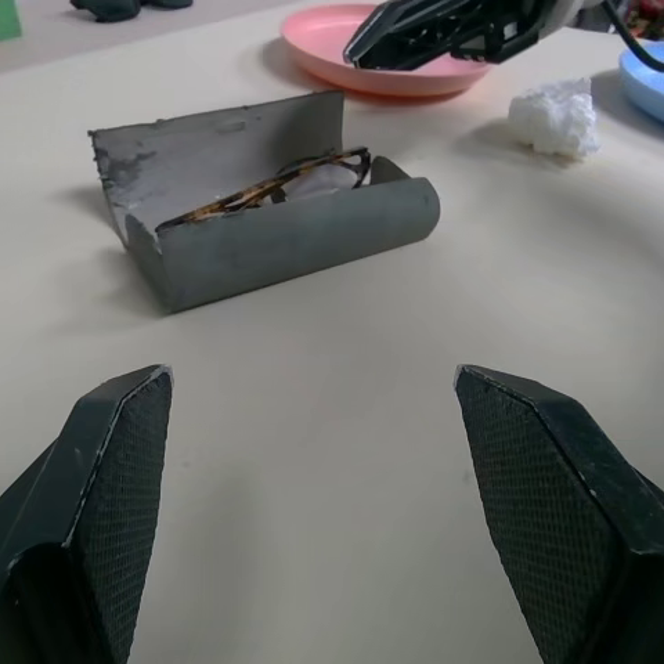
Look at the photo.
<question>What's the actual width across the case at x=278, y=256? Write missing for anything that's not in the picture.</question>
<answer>157 millimeters</answer>
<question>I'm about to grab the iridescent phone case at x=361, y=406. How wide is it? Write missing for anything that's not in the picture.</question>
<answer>missing</answer>
